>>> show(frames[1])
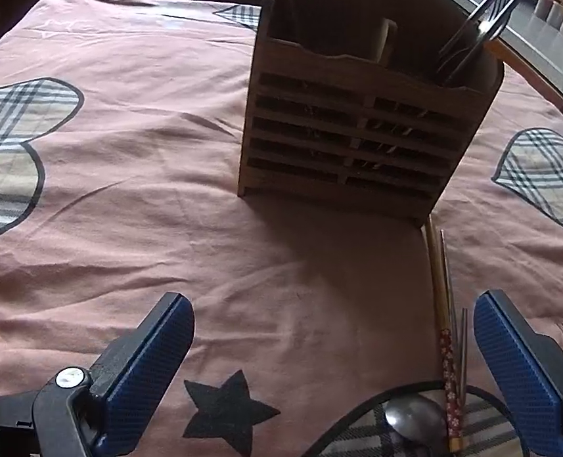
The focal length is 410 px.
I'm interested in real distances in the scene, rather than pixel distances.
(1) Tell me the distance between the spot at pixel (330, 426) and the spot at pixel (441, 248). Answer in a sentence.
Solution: The segment joining the spot at pixel (330, 426) and the spot at pixel (441, 248) has a length of 0.16 metres.
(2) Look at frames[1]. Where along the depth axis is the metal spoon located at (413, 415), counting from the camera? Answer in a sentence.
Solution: In camera coordinates, the metal spoon located at (413, 415) has a depth of 0.19 metres.
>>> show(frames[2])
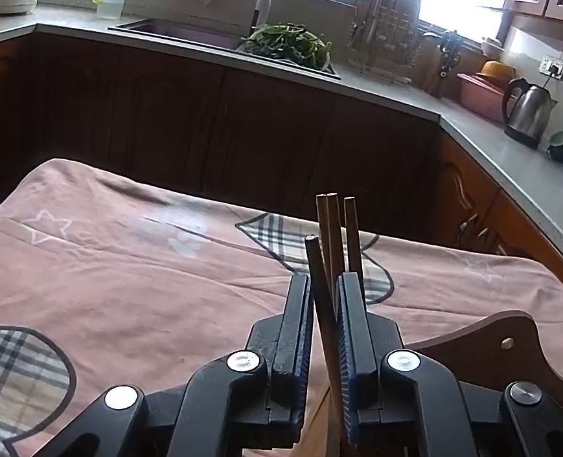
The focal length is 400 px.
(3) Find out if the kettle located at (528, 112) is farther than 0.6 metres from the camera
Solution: Yes
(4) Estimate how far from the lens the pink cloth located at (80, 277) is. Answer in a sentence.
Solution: Seen from the camera, the pink cloth located at (80, 277) lies at a depth of 0.34 metres.
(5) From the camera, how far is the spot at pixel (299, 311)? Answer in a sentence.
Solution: From the viewpoint of this photo, the spot at pixel (299, 311) is 0.10 metres away.
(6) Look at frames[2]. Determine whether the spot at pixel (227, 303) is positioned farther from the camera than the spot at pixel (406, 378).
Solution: Yes
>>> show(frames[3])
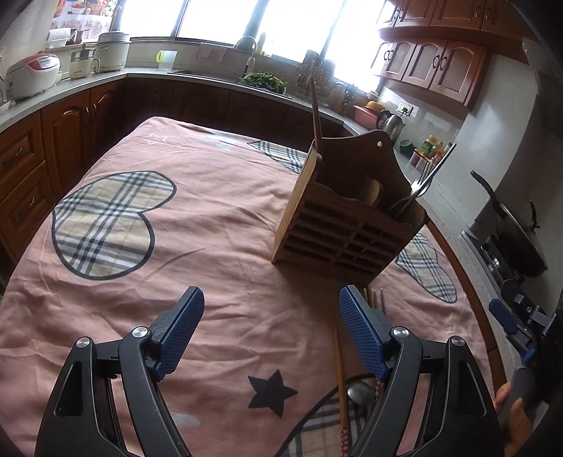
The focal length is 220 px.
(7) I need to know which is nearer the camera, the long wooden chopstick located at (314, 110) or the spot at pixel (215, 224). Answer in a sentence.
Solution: Out of the long wooden chopstick located at (314, 110) and the spot at pixel (215, 224), closest to the camera is the long wooden chopstick located at (314, 110).
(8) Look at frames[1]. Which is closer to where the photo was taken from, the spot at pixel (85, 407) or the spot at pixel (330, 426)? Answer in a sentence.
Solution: Measured from the camera, the closer of the spot at pixel (85, 407) and the spot at pixel (330, 426) is the spot at pixel (85, 407).
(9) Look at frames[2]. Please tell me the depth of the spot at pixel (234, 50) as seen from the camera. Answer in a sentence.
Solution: The camera depth at the spot at pixel (234, 50) is 1.25 metres.
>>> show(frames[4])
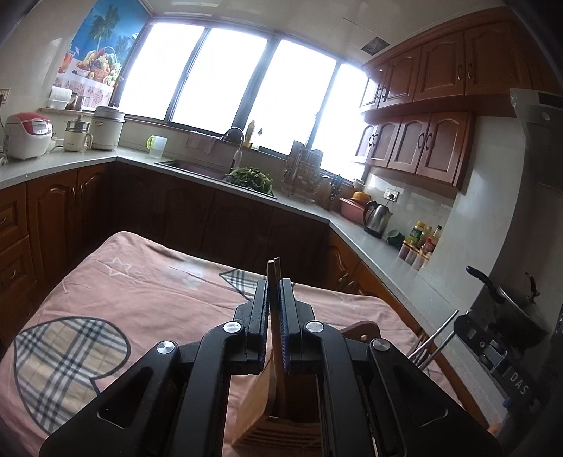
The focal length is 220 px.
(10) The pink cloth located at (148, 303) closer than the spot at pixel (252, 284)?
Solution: Yes
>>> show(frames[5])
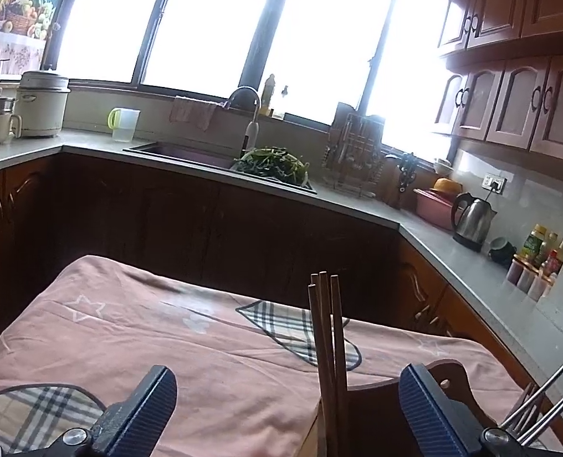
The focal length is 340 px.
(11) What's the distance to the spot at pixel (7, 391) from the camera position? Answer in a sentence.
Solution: Along the camera's viewing axis, the spot at pixel (7, 391) is 0.23 metres out.
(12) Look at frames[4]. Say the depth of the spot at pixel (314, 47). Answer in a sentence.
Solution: Relative to the camera, the spot at pixel (314, 47) sits at a depth of 1.50 metres.
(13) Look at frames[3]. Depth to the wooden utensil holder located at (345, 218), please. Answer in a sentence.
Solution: From the look of it, the wooden utensil holder located at (345, 218) is 0.22 metres from the camera.
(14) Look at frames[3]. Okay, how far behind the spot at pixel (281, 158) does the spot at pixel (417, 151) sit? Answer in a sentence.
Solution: The spot at pixel (417, 151) is more remote from the camera than the spot at pixel (281, 158) by 0.53 metres.
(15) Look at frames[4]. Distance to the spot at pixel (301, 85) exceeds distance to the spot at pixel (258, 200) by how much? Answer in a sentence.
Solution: From the camera, the spot at pixel (301, 85) is more distant than the spot at pixel (258, 200) by 0.45 metres.
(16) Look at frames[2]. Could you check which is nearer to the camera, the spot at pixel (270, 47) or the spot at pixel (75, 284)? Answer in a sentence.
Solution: Comparing the spot at pixel (270, 47) and the spot at pixel (75, 284), the smaller distance from the camera belongs to the spot at pixel (75, 284).
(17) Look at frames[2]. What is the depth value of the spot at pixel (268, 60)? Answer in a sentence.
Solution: The estimated depth of the spot at pixel (268, 60) from the camera is 1.19 metres.
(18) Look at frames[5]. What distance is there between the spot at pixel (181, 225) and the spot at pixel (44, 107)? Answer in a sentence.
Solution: A string stretched from the spot at pixel (181, 225) to the spot at pixel (44, 107) would measure 0.85 metres.
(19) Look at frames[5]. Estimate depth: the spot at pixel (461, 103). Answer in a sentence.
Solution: From the lens, the spot at pixel (461, 103) is about 1.47 metres away.
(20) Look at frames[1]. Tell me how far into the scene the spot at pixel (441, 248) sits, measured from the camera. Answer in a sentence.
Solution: Seen from the camera, the spot at pixel (441, 248) lies at a depth of 0.28 metres.
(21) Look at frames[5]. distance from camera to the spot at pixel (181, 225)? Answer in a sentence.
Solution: The camera sees the spot at pixel (181, 225) at a depth of 1.30 metres.
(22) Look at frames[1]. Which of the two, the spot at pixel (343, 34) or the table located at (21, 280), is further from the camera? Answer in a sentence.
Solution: Of the spot at pixel (343, 34) and the table located at (21, 280), the one sitting further away is the spot at pixel (343, 34).
